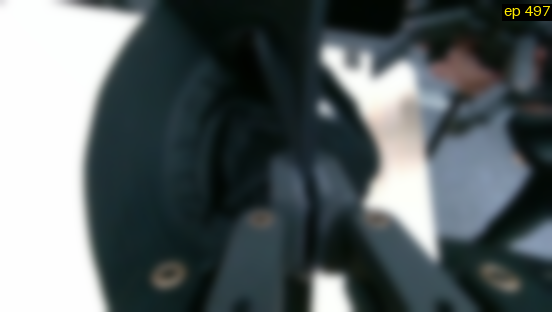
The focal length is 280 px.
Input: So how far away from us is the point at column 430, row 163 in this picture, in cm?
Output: 111.8 cm
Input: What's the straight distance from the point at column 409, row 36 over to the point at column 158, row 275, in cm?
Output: 24.7 cm
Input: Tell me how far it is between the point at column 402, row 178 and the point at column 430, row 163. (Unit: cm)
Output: 96.9 cm
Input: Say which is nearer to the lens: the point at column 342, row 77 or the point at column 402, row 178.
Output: the point at column 402, row 178
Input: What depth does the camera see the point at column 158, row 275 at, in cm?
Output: 5.5 cm
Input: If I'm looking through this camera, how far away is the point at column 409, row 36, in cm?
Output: 22.7 cm
